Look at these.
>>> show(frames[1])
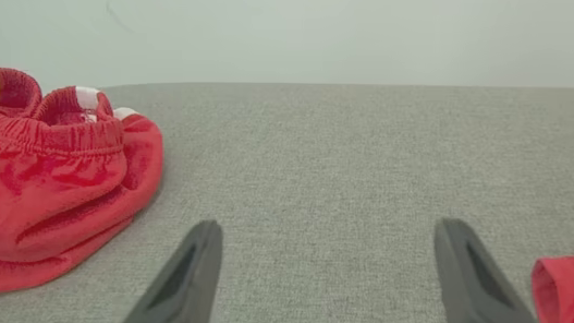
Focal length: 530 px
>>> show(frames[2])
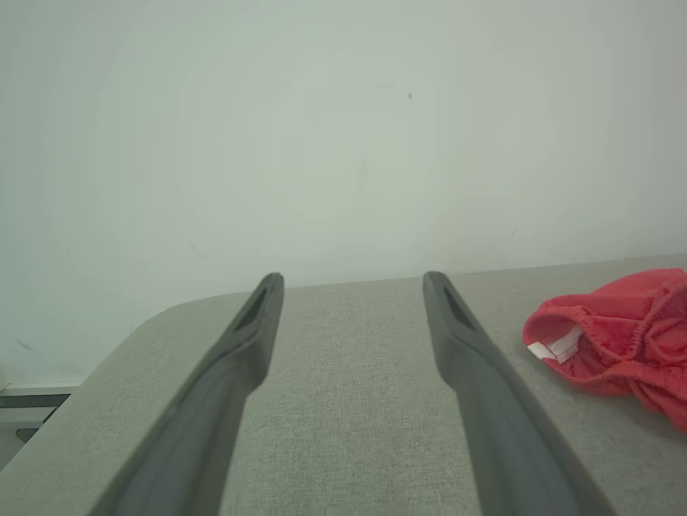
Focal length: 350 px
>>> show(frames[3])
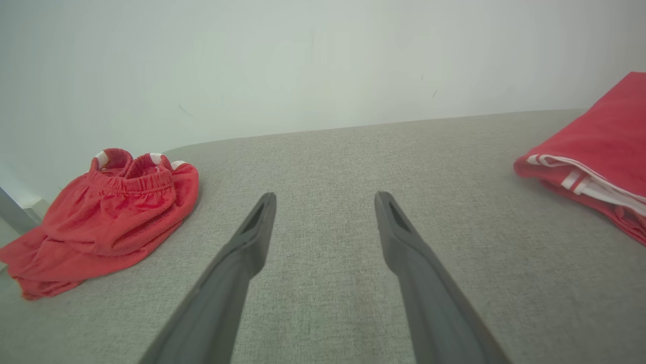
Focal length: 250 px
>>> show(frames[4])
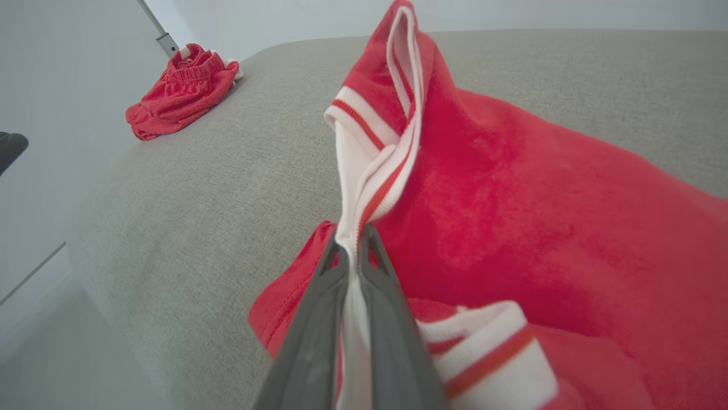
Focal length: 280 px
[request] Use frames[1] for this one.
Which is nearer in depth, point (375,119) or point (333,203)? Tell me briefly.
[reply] Should be point (333,203).
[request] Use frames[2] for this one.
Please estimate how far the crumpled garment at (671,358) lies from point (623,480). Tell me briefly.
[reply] ~88 millimeters
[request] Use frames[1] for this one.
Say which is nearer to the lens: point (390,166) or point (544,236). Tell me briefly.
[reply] Pretty sure it's point (544,236).
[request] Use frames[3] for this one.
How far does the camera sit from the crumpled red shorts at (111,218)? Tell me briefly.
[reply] Its depth is about 217 millimeters.
